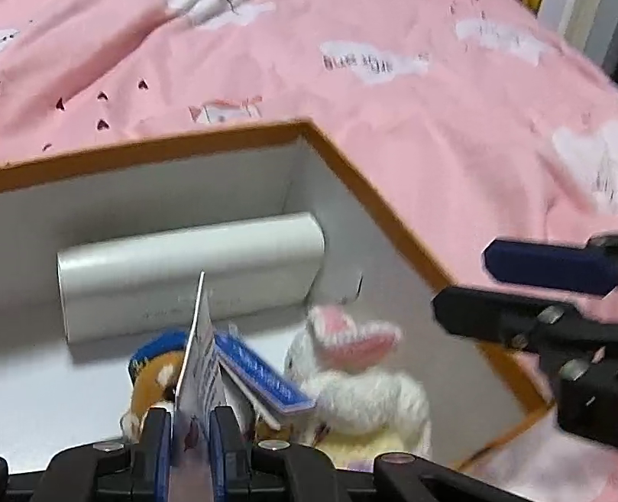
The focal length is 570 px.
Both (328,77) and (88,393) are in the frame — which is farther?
(328,77)

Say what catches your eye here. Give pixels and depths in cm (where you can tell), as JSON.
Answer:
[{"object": "orange box", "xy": [39, 157]}, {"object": "white lotion tube", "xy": [199, 372]}, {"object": "dog plush", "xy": [153, 380], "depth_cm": 25.4}, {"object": "long white case", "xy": [192, 280]}, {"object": "white bunny plush", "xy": [360, 380], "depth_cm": 26.0}]

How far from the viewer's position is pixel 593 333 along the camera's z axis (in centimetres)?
14.5

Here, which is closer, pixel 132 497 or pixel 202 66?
pixel 132 497

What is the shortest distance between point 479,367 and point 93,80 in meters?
0.45

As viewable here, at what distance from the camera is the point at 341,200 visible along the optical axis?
0.33 metres

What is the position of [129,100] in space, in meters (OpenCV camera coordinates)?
(-0.164, -0.144, 0.505)

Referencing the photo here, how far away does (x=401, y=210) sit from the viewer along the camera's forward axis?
406 millimetres

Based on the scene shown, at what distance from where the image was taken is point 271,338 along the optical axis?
0.36 meters

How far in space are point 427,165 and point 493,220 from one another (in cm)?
7.6

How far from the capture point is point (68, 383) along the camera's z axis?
11.60 inches

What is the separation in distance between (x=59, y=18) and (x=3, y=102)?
0.575 feet

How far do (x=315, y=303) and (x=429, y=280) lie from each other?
0.11m

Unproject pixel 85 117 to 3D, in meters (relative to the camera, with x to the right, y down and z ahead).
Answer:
(-0.188, -0.118, 0.454)

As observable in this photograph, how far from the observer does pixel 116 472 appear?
0.10m

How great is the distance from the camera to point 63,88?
0.49 meters

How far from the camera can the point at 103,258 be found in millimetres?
295

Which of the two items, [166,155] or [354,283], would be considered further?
[354,283]
